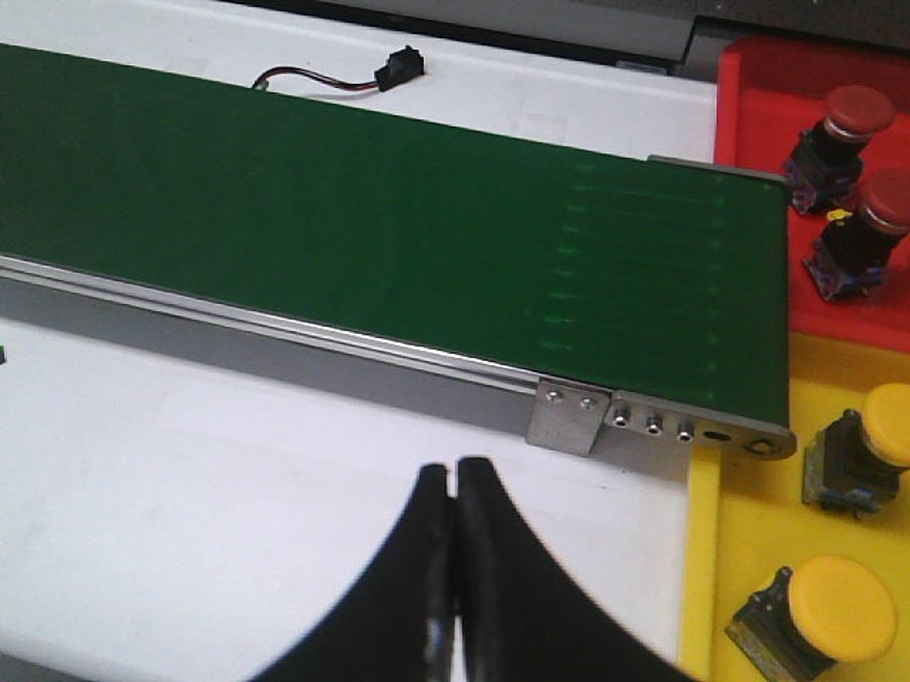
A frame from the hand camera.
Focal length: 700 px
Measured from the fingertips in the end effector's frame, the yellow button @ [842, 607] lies 13.9 centimetres right, 11.6 centimetres down and 10.8 centimetres forward.
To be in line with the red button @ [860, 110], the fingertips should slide 22.8 centimetres right.
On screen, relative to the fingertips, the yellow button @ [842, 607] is lower.
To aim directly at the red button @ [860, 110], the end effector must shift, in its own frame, up.
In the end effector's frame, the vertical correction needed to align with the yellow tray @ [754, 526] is 14.5 centimetres down.
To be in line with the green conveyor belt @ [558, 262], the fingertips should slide 4.9 centimetres right.
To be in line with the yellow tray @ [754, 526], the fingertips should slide 14.6 centimetres right.
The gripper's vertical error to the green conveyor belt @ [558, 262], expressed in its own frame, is 2.3 centimetres down.
